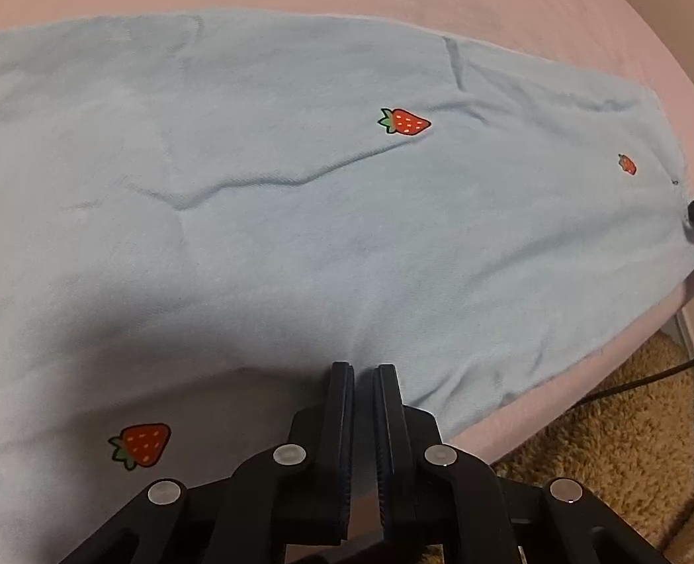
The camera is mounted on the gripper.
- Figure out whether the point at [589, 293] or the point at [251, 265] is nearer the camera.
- The point at [251, 265] sits closer.
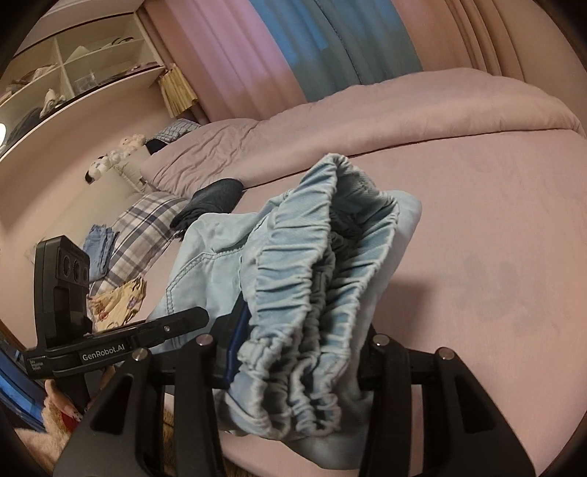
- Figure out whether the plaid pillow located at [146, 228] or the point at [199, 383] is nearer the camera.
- The point at [199, 383] sits closer.
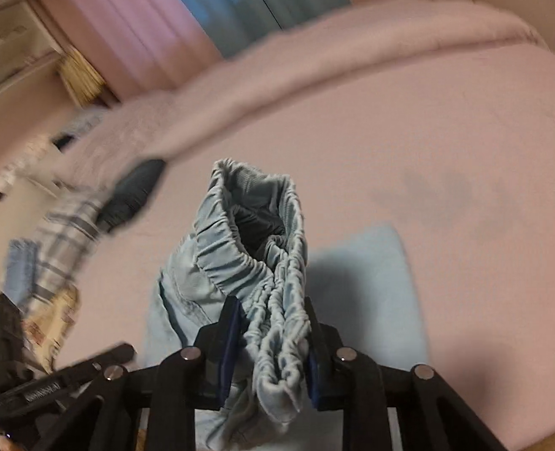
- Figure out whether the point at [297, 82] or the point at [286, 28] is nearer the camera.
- The point at [297, 82] sits closer.
